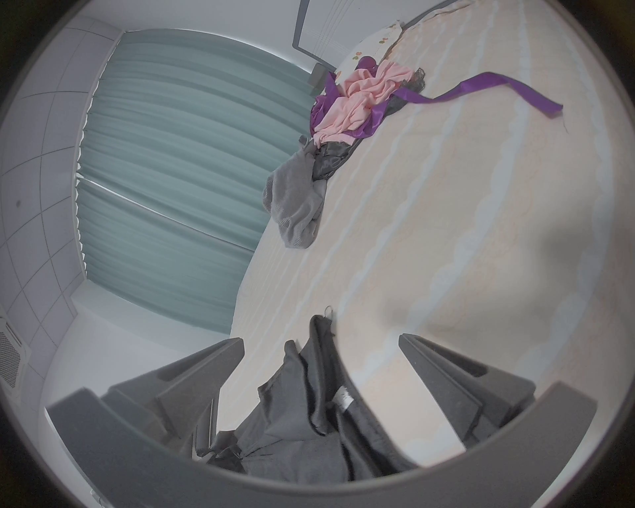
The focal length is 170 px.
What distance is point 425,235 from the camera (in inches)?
5.00

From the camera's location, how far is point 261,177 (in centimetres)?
137.9

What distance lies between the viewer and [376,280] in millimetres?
160

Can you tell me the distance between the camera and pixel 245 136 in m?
1.18

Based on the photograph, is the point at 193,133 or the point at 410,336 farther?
the point at 193,133

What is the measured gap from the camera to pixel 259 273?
2.482 feet

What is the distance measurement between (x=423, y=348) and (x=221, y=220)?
1.75 m

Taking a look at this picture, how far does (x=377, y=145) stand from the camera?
0.24 m

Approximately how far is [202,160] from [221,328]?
2.20m

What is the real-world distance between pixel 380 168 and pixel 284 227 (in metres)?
0.20

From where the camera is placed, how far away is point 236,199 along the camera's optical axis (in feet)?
4.67

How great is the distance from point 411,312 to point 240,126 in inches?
64.33

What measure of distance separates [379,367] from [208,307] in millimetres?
2429

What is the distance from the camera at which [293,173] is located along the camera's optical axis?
0.35 metres

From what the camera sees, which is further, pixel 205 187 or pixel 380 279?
pixel 205 187

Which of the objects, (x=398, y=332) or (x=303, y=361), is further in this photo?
(x=303, y=361)

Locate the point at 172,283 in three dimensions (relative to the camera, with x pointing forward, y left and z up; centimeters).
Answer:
(166.4, 172.5, -34.8)

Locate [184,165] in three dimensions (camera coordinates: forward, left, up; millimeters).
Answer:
(1154, 1149, 771)

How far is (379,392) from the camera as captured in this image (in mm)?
109

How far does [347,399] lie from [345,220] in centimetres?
22.3

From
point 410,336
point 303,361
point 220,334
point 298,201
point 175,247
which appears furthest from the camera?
point 220,334

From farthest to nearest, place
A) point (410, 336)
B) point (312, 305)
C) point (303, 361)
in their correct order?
point (312, 305) → point (303, 361) → point (410, 336)

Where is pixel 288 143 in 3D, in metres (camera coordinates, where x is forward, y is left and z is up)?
(1.285, 0.241, 0.939)
